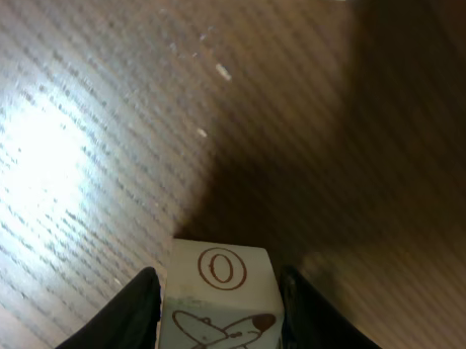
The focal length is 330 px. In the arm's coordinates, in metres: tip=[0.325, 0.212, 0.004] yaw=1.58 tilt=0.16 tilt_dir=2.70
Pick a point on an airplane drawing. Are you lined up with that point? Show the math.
Airplane drawing: pixel (223, 341)
Going straight down, the gripper lands at: (212, 294)
Error right in the image ≈ 0.002 m
Error up in the image ≈ -0.003 m
Image right, in the arm's axes = (cos(yaw), sin(yaw)) = (cos(1.58), sin(1.58)) = (-0.009, 1.000)
Image up, in the arm's axes = (-sin(yaw), cos(yaw)) = (-1.000, -0.009)
Move = error right * image right + error up * image up = 0.002 * (-0.009, 1.000) + (-0.003) * (-1.000, -0.009) = (0.003, 0.002) m
New position = tip + move = (0.325, 0.212) + (0.003, 0.002) = (0.328, 0.214) m
Distance to move = sqrt(0.003^2 + 0.002^2) = 0.004 m
Lined up (within 0.02 m)? 0.004 < 0.02, so yes
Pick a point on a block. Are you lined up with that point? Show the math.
Block: pixel (223, 306)
Going straight down, the gripper lands at: (212, 294)
Error right in the image ≈ 0.001 m
Error up in the image ≈ 0.007 m (measured parallel to the ground, though from here the point appears below the landing spot)
Image right, in the arm's axes = (cos(yaw), sin(yaw)) = (cos(1.58), sin(1.58)) = (-0.009, 1.000)
Image up, in the arm's axes = (-sin(yaw), cos(yaw)) = (-1.000, -0.009)
Move = error right * image right + error up * image up = 0.001 * (-0.009, 1.000) + 0.007 * (-1.000, -0.009) = (-0.007, 0.001) m
New position = tip + move = (0.325, 0.212) + (-0.007, 0.001) = (0.318, 0.213) m
Distance to move = sqrt((-0.007)^2 + 0.001^2) = 0.007 m
Lined up (within 0.02 m)? 0.007 < 0.02, so yes
